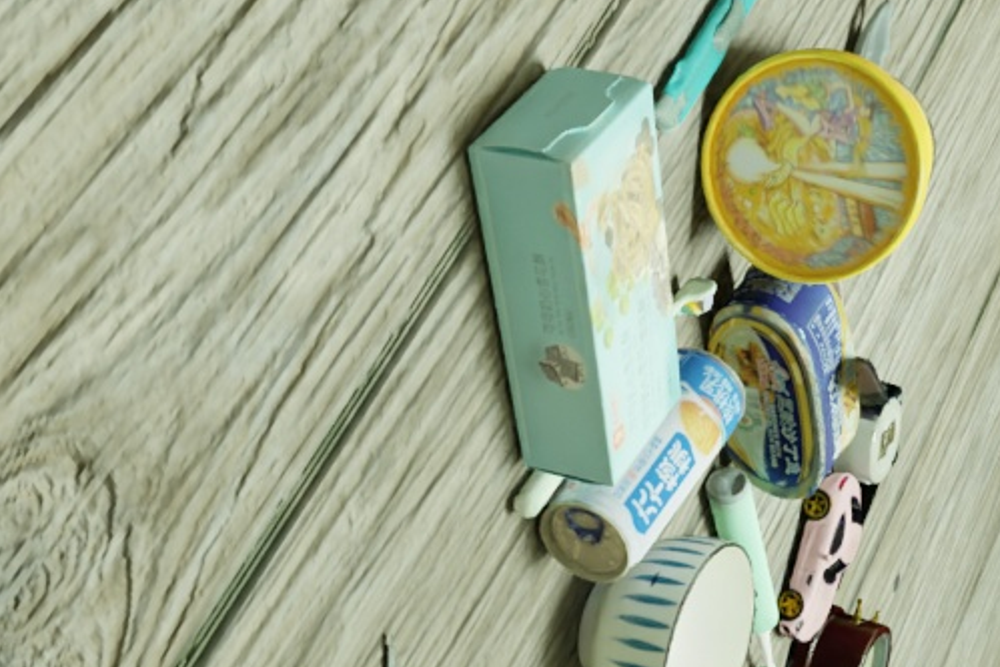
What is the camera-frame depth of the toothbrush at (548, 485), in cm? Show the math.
Opposite edges: (710, 280), (520, 516)
True size across the view ≈ 15.1 cm
Size in the image = sqrt((710 - 520)^2 + (516 - 280)^2) = 303 px
Focal length ≈ 1840 px
Depth = focal length * true size / size in the image = 1840 * 15.1 / 303 = 91.7 cm
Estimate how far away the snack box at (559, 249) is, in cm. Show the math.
Opposite edges: (556, 68), (593, 484)
True size across the view ≈ 18.5 cm
Size in the image = sqrt((593 - 556)^2 + (484 - 68)^2) = 418 px
Depth = focal length * true size / size in the image = 1840 * 18.5 / 418 = 81.4 cm
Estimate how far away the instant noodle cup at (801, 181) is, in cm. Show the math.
Opposite edges: (699, 162), (934, 162)
True size across the view ≈ 12.7 cm
Size in the image = 934 - 699 = 235 px
Depth = focal length * true size / size in the image = 1840 * 12.7 / 235 = 99.4 cm
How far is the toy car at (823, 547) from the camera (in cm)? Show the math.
Opposite edges: (844, 472), (801, 643)
True size across the view ≈ 12.3 cm
Size in the image = sqrt((844 - 801)^2 + (643 - 472)^2) = 176 px
Depth = focal length * true size / size in the image = 1840 * 12.3 / 176 = 128.6 cm
